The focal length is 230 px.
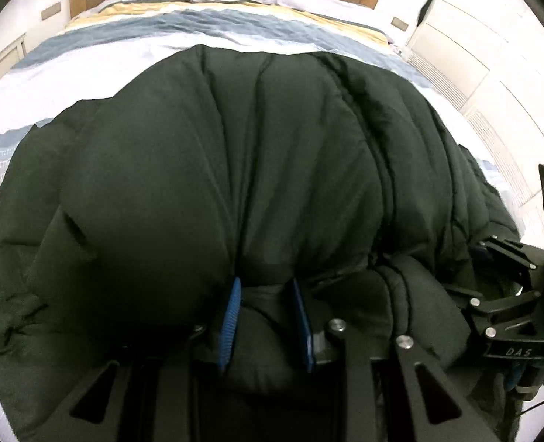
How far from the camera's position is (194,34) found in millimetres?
332

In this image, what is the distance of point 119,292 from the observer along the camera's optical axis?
67 millimetres

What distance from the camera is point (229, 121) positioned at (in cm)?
9.7

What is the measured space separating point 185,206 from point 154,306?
0.136 feet

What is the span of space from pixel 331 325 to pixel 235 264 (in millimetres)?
50

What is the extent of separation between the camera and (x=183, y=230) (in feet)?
0.265

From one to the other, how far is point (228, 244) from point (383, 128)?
0.324 ft

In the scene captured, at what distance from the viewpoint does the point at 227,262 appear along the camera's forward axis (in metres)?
0.096

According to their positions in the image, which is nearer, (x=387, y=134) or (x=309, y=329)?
(x=309, y=329)

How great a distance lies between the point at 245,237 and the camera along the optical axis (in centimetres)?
9.6

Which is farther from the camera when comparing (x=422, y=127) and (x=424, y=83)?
(x=424, y=83)

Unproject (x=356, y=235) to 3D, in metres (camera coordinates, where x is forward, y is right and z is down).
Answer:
(0.102, 0.040, 0.007)

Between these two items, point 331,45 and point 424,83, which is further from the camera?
point 424,83

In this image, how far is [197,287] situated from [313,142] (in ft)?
0.272

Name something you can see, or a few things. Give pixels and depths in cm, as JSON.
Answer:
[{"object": "dark green puffer jacket", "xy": [232, 166], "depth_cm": 9.6}]

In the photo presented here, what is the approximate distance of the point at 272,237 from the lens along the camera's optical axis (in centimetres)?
9.8

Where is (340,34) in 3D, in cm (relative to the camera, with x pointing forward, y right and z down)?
(59.7, 25.9, -68.6)

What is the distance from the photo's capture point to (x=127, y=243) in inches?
2.70
